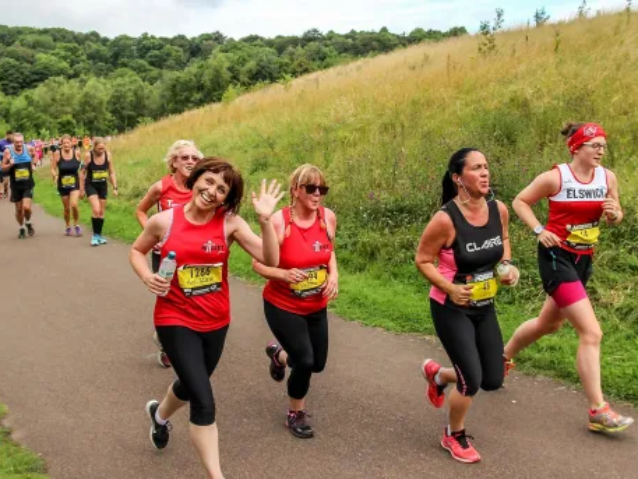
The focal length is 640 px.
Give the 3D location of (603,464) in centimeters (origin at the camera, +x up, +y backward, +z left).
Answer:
(-149, -432, -189)

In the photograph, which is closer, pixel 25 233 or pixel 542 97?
pixel 542 97

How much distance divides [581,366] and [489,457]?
1033 millimetres

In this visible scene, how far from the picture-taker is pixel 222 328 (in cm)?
418

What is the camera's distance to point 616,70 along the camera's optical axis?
40.5 feet

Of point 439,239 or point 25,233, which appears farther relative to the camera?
point 25,233

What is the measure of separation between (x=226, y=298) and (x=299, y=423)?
1.27 meters

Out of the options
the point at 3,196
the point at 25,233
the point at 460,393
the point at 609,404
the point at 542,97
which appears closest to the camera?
the point at 460,393

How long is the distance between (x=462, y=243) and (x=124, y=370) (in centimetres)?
366

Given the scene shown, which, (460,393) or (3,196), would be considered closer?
(460,393)

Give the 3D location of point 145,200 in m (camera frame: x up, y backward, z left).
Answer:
(0.39, -6.42, 1.73)

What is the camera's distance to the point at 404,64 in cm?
1964

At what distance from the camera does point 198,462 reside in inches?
175

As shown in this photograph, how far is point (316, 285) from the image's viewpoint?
467cm

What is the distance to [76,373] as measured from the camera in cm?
620

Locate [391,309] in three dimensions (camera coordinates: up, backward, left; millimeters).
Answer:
(-838, -7764, -871)

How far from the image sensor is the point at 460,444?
4.44 metres

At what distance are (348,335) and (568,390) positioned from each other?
2.44 meters

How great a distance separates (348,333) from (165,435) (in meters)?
3.05

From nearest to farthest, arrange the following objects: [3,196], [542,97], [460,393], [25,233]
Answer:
[460,393]
[542,97]
[25,233]
[3,196]

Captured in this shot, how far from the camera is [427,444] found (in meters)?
4.65

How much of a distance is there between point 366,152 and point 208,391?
9.32 m

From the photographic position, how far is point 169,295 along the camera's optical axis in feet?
13.3
